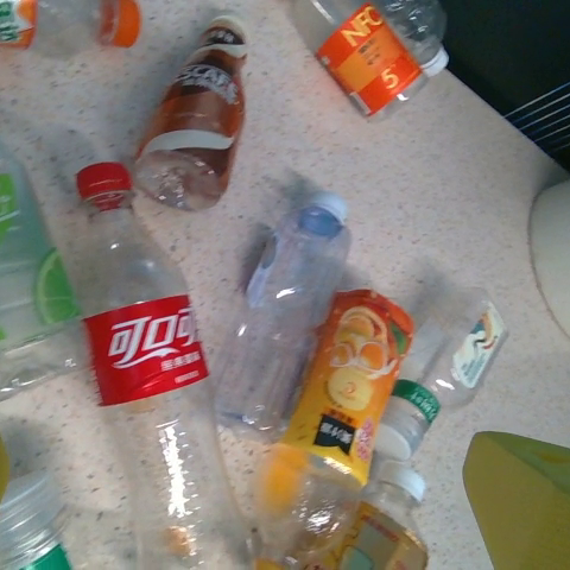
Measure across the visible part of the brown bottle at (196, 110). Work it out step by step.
Actual span ≈ 5.2 cm
Edge pixels: (162, 99), (243, 126)
Span in the image = √((243 - 162)² + (126 - 99)²) = 85 px
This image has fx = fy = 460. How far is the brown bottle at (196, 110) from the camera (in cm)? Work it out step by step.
Depth = focal length × actual span / span in the image = 460 × 5.2 / 85 = 28.1 cm
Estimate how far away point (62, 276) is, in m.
0.218
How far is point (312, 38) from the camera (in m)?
0.411
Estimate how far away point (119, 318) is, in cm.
22.4
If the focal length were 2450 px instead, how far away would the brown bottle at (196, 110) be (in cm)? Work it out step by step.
Depth = focal length × actual span / span in the image = 2450 × 5.2 / 85 = 149.9 cm
